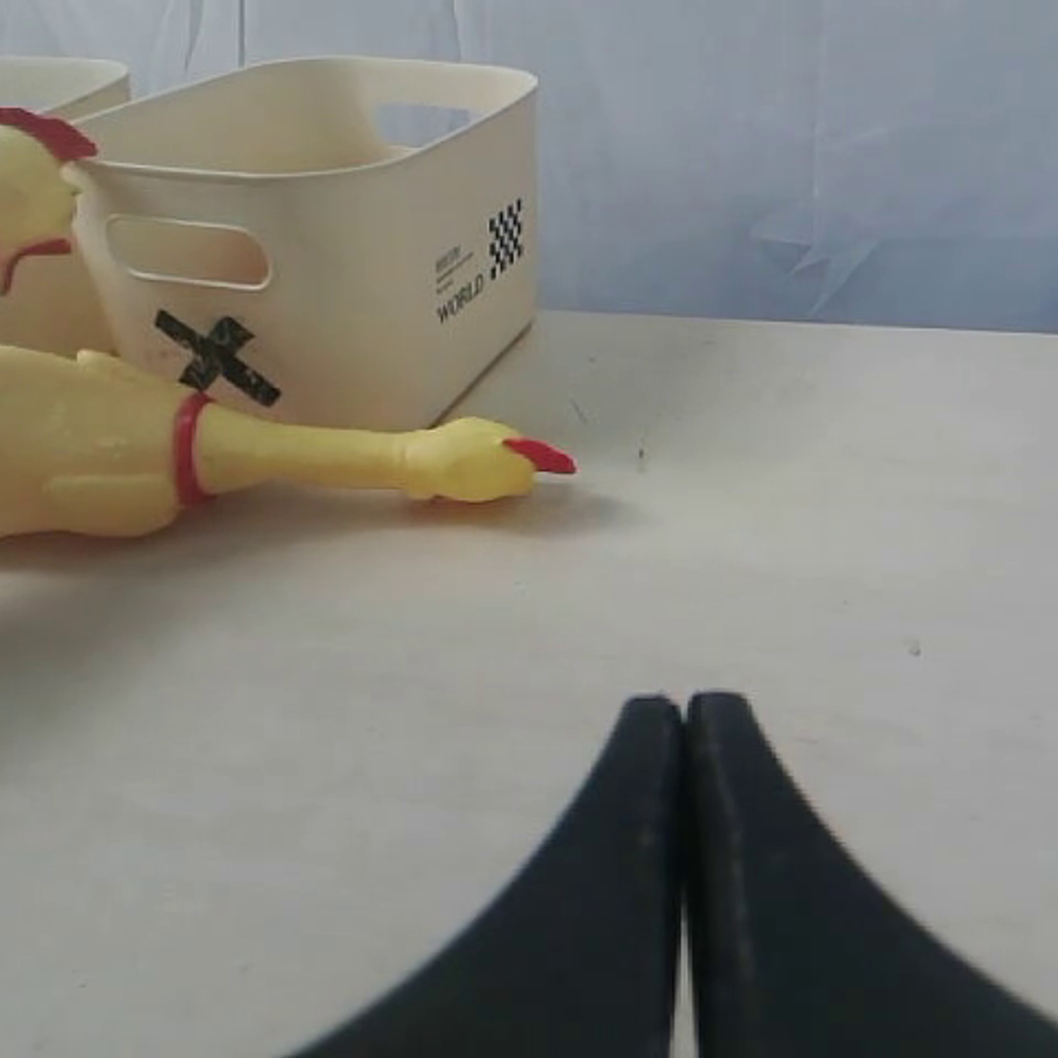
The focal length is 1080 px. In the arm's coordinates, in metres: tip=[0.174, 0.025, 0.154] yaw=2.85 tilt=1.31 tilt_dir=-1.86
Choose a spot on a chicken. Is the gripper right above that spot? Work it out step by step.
Chicken: at (98, 446)
Going straight down, the gripper lands: below the image
Offset right in the image ≈ -0.237 m
Offset up in the image ≈ 0.297 m
Image right, in the arm's axes = (cos(yaw), sin(yaw)) = (cos(2.85), sin(2.85)) = (-0.958, 0.287)
Image up, in the arm's axes = (-sin(yaw), cos(yaw)) = (-0.287, -0.958)
Move = offset right × image right + offset up × image up = -0.237 × (-0.958, 0.287) + 0.297 × (-0.287, -0.958) = (0.142, -0.353) m
New position = tip + move = (0.174, 0.025) + (0.142, -0.353) = (0.316, -0.328) m
Length of the move = √(0.142² + (-0.353)²) = 0.380 m
Lined up (within 0.02 m)? 0.380 ≥ 0.02, so no
